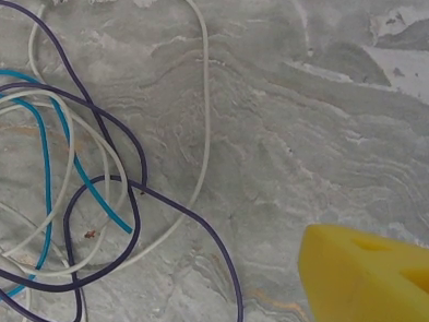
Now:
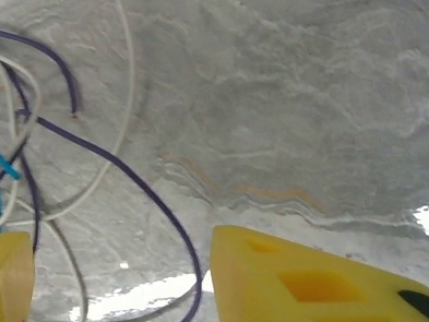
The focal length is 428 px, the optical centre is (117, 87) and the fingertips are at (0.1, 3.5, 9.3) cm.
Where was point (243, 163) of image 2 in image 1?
[260, 272]
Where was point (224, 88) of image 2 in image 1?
[261, 209]
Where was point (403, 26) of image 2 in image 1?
[396, 204]
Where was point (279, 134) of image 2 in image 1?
[294, 257]
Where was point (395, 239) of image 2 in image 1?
out of view
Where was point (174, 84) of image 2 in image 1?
[222, 194]
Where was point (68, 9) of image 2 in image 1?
[152, 106]
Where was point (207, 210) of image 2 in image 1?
[221, 304]
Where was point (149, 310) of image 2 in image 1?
out of view
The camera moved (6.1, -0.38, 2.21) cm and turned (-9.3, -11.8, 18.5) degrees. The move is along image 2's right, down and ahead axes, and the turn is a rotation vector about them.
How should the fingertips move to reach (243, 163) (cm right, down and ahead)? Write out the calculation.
Match in image 1: (260, 272)
Lens distortion: small
Without the rotation = (260, 272) rotated by (9.3, 11.8, -18.5) degrees = (401, 139)
Shift in x = 401 - 243 = 158 px
Pixels from centre = 401 - 117 = 284 px
Depth = (focal length * move right - pixels from centre * move ahead) / shift = (428 * 6.1 - 284 * 2.21) / 158 = (2610.8 - 627.64) / 158 = 1983.16 / 158 = 12.6 cm
Right of the camera = (x - centre x) * depth / focal length = (243 - 117) * 12.6 / 428 = 3.7 cm
Down from the camera = (y - centre y) * depth / focal length = (163 - 87) * 12.6 / 428 = 2.2 cm
From the fingertips = (right, down, depth) - fingertips = (3.7, 2.2, 12.6) - (0.1, 3.5, 9.3) = (3.6, -1.3, 3.3) cm
Between the fingers? no
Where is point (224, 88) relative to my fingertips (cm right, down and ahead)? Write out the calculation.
Match in image 1: (261, 209)
Lens distortion: small
Without the rotation = (261, 209) rotated by (9.3, 11.8, -18.5) degrees = (385, 76)
Shift in x = 385 - 224 = 161 px
Pixels from centre = 385 - 117 = 268 px
Depth = (focal length * move right - pixels from centre * move ahead) / shift = (428 * 6.1 - 268 * 2.21) / 161 = (2610.8 - 592.28) / 161 = 2018.52 / 161 = 12.5 cm
Right of the camera = (x - centre x) * depth / focal length = (224 - 117) * 12.5 / 428 = 3.1 cm
Down from the camera = (y - centre y) * depth / focal length = (88 - 87) * 12.5 / 428 = 0.0 cm
From the fingertips = (right, down, depth) - fingertips = (3.1, 0.0, 12.5) - (0.1, 3.5, 9.3) = (3.0, -3.5, 3.2) cm
Between the fingers? no
